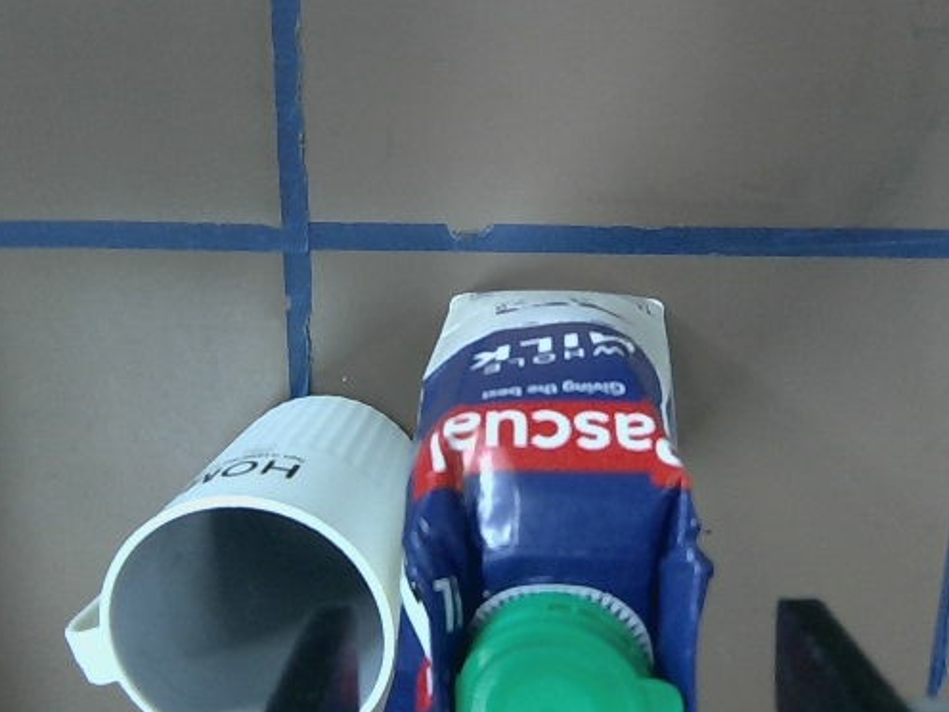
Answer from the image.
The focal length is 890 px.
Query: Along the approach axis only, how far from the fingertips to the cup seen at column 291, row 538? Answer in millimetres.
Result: Approx. 175 mm.
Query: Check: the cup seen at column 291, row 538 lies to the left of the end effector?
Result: yes
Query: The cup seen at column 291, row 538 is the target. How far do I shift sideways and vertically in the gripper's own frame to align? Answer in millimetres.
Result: Left 91 mm; down 46 mm.
